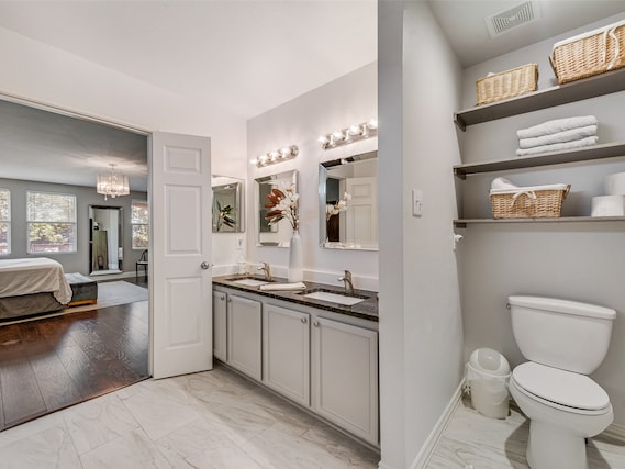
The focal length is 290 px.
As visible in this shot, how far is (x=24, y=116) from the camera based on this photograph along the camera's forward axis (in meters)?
3.04

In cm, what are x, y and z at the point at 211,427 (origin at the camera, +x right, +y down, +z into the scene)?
(-64, 122, 180)

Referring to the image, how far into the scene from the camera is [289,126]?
2.82m

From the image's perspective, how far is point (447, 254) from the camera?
186 centimetres

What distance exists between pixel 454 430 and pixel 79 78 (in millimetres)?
3528

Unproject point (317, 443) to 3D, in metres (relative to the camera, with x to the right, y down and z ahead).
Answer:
(0.03, 1.22, 1.70)

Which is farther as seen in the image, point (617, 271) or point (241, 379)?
point (241, 379)

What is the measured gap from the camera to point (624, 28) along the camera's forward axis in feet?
4.81

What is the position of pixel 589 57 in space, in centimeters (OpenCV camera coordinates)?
(142, -91, 156)

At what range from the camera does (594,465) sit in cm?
157

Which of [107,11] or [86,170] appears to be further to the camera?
[86,170]

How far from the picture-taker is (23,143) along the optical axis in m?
3.82

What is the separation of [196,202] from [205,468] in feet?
6.35

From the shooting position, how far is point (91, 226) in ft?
22.8

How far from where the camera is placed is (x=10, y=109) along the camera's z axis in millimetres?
2852

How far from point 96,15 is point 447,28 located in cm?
213

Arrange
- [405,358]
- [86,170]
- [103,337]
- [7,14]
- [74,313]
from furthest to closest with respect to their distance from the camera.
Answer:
[86,170]
[74,313]
[103,337]
[7,14]
[405,358]

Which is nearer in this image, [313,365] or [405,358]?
[405,358]

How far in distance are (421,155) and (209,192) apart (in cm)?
190

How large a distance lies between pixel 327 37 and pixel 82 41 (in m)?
1.67

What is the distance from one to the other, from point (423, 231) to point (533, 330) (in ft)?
3.34

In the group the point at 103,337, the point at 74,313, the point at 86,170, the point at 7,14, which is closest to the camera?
the point at 7,14

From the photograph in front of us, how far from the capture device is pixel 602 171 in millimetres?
1760
